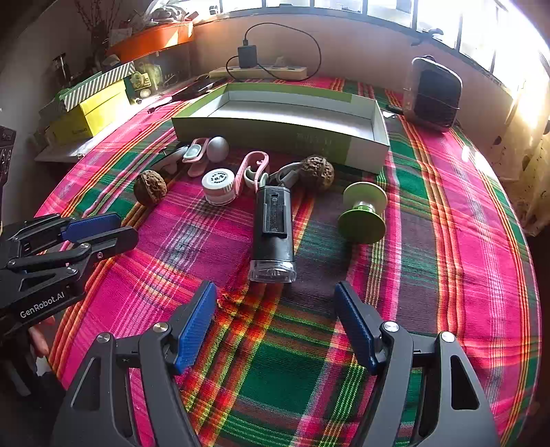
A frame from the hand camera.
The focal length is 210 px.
Input: What's the front-to-back distance from point (241, 328) to the walnut @ (150, 187), relative to the camera?
Output: Something like 3.9 centimetres.
Input: What's the front-to-back distance from the green spool @ (364, 213) to the power strip @ (258, 72), relative to the camera?
Output: Something like 29.3 centimetres.
Input: What's the front-to-back distance from the black flashlight @ (273, 230) to the white jar @ (218, 186), relative to the camera?
Output: Something like 3.0 centimetres.
Input: What's the front-to-back distance from point (411, 256) to the open grey-green box @ (275, 138), relative to the camera?
Output: Something like 6.0 centimetres.
Input: What's the front-to-back distance from point (385, 283) to the pink clip @ (254, 167), relative to the camera?
Output: Something like 5.5 centimetres.
Input: In this photo, does point (314, 53) lie less than 90 centimetres from the point the shot was taken from? Yes or no?
Output: Yes
